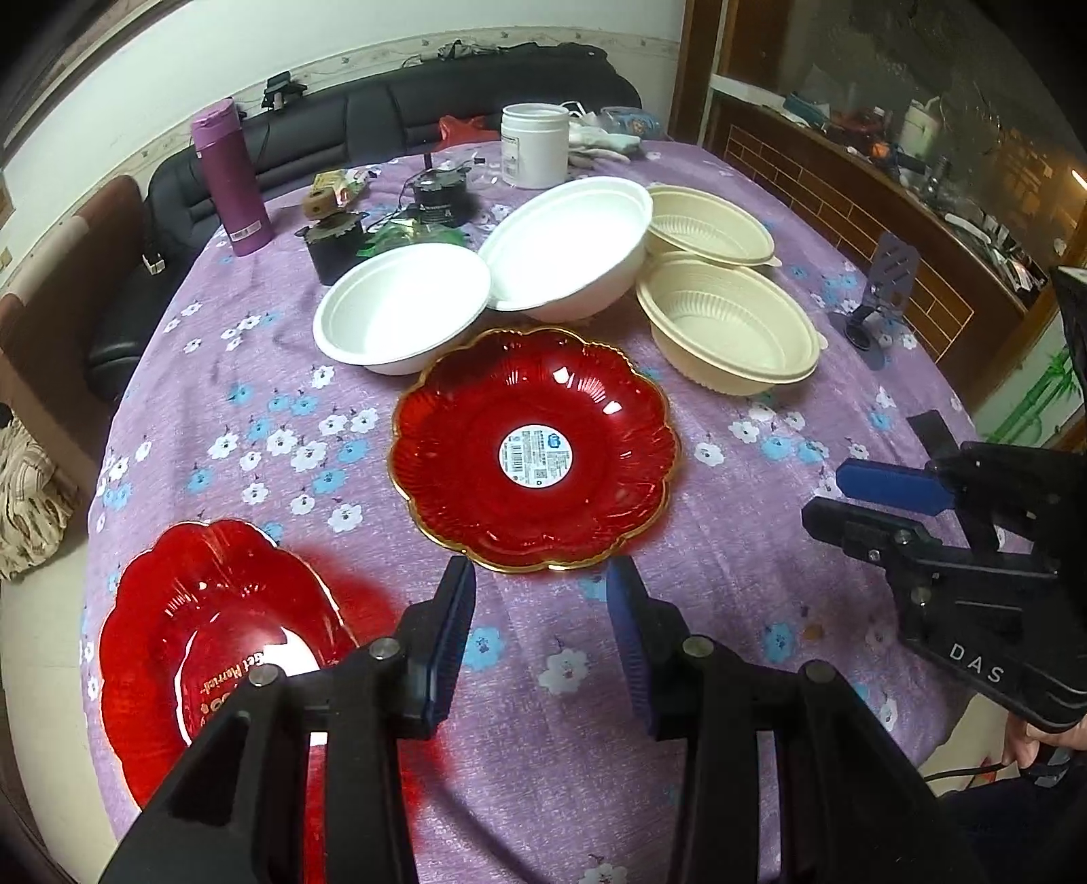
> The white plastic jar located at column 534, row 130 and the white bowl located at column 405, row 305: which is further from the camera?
The white plastic jar is further.
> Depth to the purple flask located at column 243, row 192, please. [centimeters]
34.5 centimeters.
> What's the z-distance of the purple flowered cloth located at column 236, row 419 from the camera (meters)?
Maybe 0.266 meters.
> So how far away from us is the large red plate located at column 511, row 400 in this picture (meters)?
It's 0.276 meters away.
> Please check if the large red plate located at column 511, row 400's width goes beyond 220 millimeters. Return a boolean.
false
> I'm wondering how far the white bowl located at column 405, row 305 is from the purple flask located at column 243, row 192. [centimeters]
Around 34.5 centimeters.
